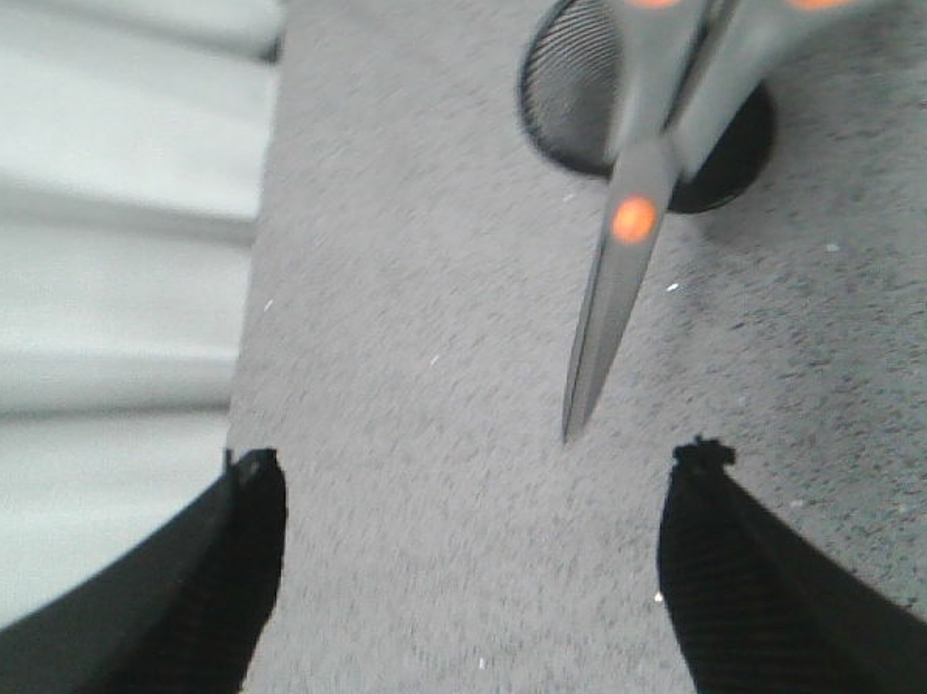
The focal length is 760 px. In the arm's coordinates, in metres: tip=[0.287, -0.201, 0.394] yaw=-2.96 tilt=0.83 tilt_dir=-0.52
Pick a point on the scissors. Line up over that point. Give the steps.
Scissors: pixel (704, 30)
Spot straight below the gripper: (872, 451)
Gap right in the picture ≈ 0.009 m, after correcting for the viewing angle (in raw pixels, the point is left of the landing spot)
Gap up in the picture ≈ 0.104 m
Picture right, in the arm's axes = (cos(yaw), sin(yaw)) = (cos(-2.96), sin(-2.96)) = (-0.984, -0.181)
Picture up, in the arm's axes = (-sin(yaw), cos(yaw)) = (0.181, -0.984)
Move = gap right × picture right + gap up × picture up = 0.009 × (-0.984, -0.181) + 0.104 × (0.181, -0.984) = (0.010, -0.104) m
Goal = tip + move = (0.287, -0.201) + (0.010, -0.104) = (0.297, -0.305) m
Distance to move = √(0.010² + (-0.104)²) = 0.104 m
Lined up to begin with (within 0.02 m)? 0.104 ≥ 0.02, so no
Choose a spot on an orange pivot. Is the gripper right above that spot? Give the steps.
Orange pivot: pixel (635, 219)
Spot straight below the gripper: (872, 451)
Gap right in the picture ≈ -0.017 m
Gap up in the picture ≈ 0.066 m
Picture right, in the arm's axes = (cos(yaw), sin(yaw)) = (cos(-2.96), sin(-2.96)) = (-0.984, -0.181)
Picture up, in the arm's axes = (-sin(yaw), cos(yaw)) = (0.181, -0.984)
Move = gap right × picture right + gap up × picture up = -0.017 × (-0.984, -0.181) + 0.066 × (0.181, -0.984) = (0.029, -0.062) m
Goal = tip + move = (0.287, -0.201) + (0.029, -0.062) = (0.316, -0.263) m
Distance to move = √(0.029² + (-0.062)²) = 0.068 m
Lined up (within 0.02 m)? 0.068 ≥ 0.02, so no
